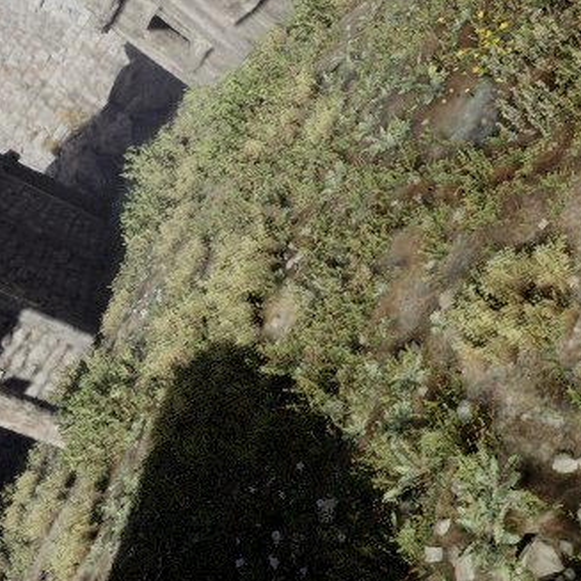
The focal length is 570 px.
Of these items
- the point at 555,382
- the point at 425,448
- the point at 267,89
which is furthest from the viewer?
the point at 267,89

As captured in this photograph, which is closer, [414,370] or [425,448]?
[425,448]

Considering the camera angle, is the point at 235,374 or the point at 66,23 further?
the point at 66,23

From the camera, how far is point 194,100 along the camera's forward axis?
491 inches

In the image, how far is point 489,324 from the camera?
2.43 meters

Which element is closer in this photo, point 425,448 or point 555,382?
point 555,382

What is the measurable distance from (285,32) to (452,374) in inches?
293

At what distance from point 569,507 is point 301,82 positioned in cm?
522

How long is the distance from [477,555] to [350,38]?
5.20 metres

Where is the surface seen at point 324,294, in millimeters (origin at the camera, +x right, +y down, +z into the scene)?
(226, 6, 3795)

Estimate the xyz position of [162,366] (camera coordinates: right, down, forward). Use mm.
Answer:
(-1254, 719, 5725)

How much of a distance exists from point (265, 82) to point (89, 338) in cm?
511

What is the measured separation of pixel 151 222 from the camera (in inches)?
387

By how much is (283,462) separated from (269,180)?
11.1 ft

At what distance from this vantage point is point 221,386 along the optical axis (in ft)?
14.3

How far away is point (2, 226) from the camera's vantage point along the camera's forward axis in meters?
10.8

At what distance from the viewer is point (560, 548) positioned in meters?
1.92

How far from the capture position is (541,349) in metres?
2.31

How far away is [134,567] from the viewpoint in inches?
167

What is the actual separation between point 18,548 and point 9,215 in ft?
21.0

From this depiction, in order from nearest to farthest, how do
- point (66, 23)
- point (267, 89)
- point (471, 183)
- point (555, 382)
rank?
point (555, 382)
point (471, 183)
point (267, 89)
point (66, 23)

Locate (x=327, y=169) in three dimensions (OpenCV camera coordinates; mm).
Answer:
(316, -1032, 4690)

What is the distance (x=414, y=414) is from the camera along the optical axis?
2518 millimetres
